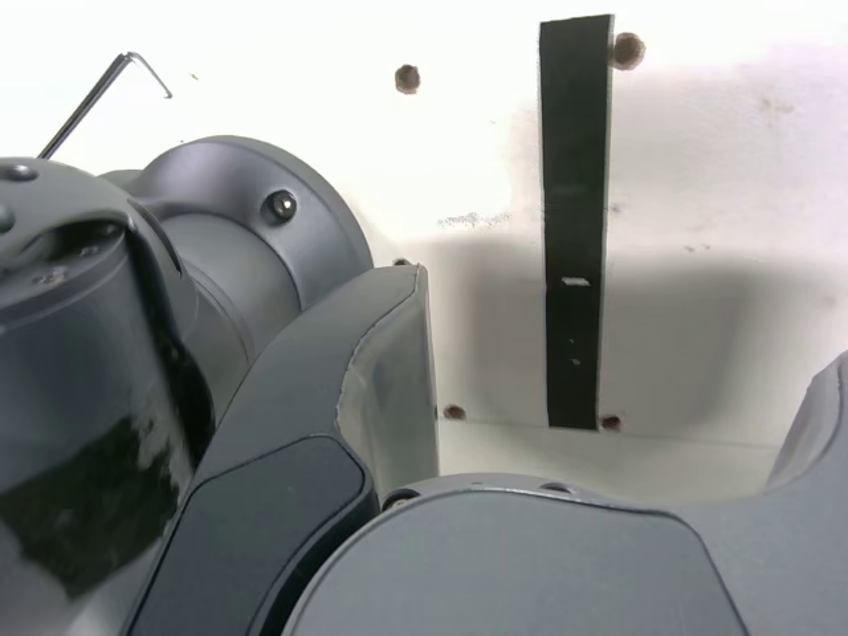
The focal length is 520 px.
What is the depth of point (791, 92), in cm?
13.8
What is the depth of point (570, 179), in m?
0.164
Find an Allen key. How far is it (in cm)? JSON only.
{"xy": [96, 92], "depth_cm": 19.1}
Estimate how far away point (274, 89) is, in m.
0.174
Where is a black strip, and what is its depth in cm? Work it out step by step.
Location: (575, 224)
Opposite edges: (543, 221), (606, 221)
Apparent span = 606 - 543 = 63 px
Actual span: about 2.0 cm
Distance = focal length * actual span / apparent span = 520 * 2.0 / 63 = 16.5 cm
